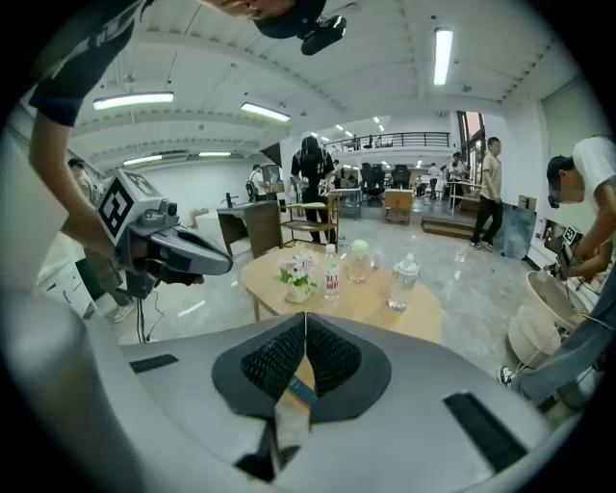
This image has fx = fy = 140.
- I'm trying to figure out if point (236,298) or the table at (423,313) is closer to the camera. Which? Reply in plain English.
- Looks like the table at (423,313).
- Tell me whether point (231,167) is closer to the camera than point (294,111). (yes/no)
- No
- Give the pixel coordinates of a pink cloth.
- No pink cloth in view, so I can't say.
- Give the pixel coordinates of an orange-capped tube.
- I don't see an orange-capped tube.
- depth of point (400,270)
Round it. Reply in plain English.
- Roughly 0.4 m from the viewpoint.
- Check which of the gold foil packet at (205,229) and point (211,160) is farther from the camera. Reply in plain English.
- I can't tell, because I don't see any gold foil packet.
